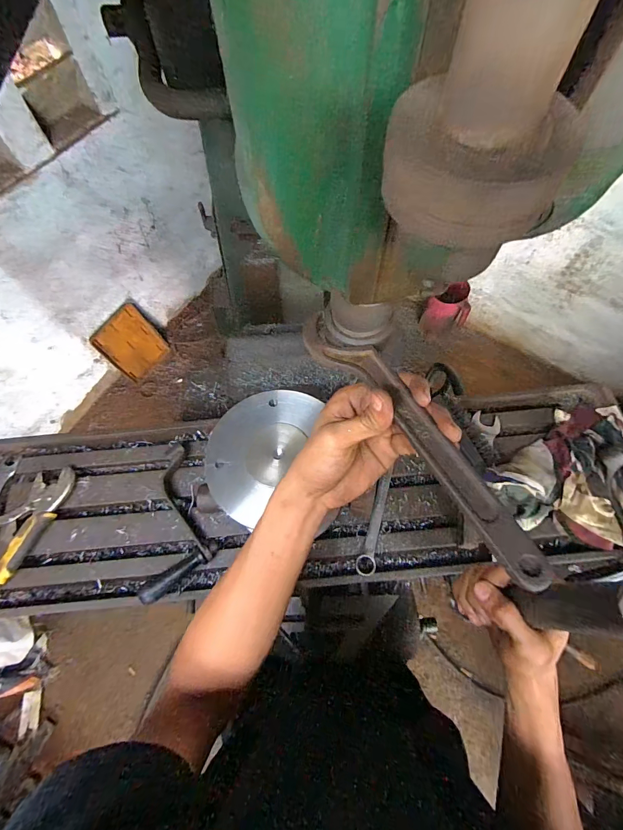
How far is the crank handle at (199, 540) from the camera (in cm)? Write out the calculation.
Edges: (185, 441), (152, 604)
Physical size ≈ 24.3 cm
Size in the image = sqrt((185 - 152)^2 + (604 - 441)^2) = 166 px
Focal length ≈ 370 px
Distance from the camera = focal length * physical size / size in the image = 370 * 24.3 / 166 = 54.2 cm
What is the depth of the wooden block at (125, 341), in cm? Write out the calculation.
Edges: (107, 318), (155, 367)
Physical size ≈ 30.4 cm
Size in the image = sqrt((155 - 107)^2 + (367 - 318)^2) = 69 px
Distance from the camera = focal length * physical size / size in the image = 370 * 30.4 / 69 = 163.0 cm
